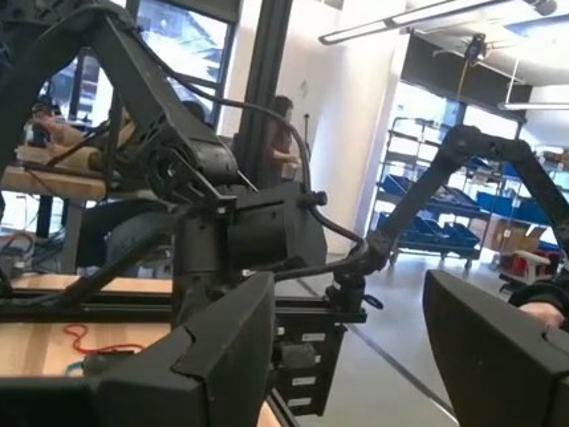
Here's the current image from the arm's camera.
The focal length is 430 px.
### Camera distance of point <200, 283>, in metres? Digits only.
0.36

### From the camera's point of view, which is nearer: point <442, 236> or point <80, 321>?
point <80, 321>

### Next, the distance between point <413, 120> and point <80, 321>. (in metres) Digits only.
4.71

### How far does point <356, 187> lie from the point of view of this shot, in metres? Digits only.
4.54

### Checking: how far is point <413, 120> from my camera right now, in metres? Digits only.
4.81

